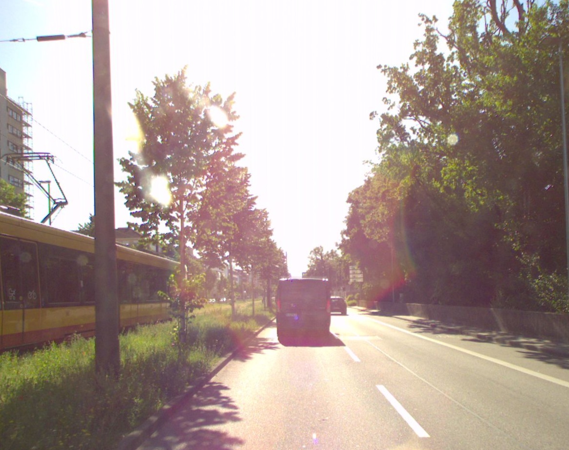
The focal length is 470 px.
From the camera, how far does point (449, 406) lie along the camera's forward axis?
6.16 metres

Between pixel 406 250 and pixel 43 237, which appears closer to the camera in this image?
pixel 43 237

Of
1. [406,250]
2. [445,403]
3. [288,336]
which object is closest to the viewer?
[445,403]

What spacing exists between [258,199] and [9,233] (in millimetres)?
13653

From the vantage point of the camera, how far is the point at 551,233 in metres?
16.1

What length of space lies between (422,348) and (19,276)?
34.3 ft

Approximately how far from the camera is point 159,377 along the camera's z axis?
7.27 meters

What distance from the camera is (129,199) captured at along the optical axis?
1296 centimetres

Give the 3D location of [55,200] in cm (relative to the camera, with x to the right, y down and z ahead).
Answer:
(-707, -69, 1500)

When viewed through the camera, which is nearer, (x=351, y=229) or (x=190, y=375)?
(x=190, y=375)

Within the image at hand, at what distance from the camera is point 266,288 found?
140 feet

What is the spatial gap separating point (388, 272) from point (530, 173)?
95.8 feet

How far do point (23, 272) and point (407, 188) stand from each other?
1888 centimetres

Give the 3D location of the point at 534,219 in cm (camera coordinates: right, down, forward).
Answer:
(884, -15, 1682)

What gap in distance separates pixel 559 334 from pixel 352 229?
1362 inches

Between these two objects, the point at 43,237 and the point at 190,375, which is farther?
the point at 43,237

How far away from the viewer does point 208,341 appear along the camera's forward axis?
11832 mm

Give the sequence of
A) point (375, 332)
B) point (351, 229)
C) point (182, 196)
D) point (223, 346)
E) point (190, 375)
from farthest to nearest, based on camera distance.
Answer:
point (351, 229) → point (375, 332) → point (182, 196) → point (223, 346) → point (190, 375)

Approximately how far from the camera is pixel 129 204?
12838mm

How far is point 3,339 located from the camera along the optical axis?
9.79 m

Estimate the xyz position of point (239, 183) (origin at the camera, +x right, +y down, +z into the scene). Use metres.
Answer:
(-1.21, -1.07, 13.06)

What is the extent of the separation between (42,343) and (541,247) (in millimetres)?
16561

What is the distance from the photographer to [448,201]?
24.6 meters
